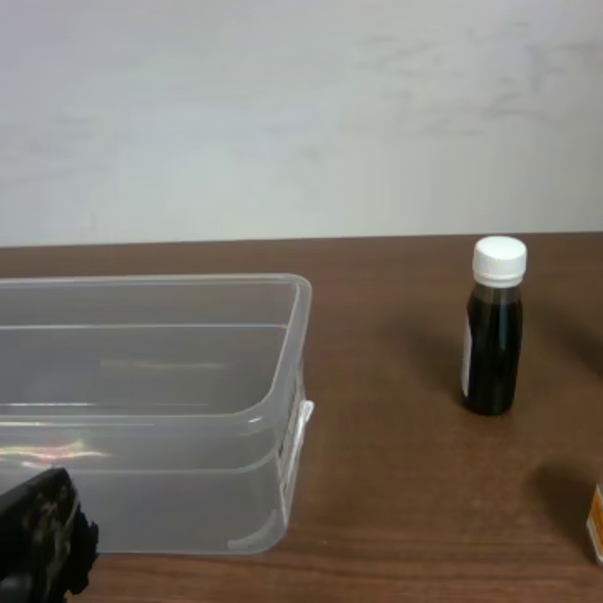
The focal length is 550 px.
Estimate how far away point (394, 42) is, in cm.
53.9
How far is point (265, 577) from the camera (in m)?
0.27
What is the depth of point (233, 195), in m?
0.63
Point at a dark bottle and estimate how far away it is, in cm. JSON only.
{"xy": [499, 262], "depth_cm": 30.8}
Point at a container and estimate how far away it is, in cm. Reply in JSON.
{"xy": [119, 379], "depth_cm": 36.7}
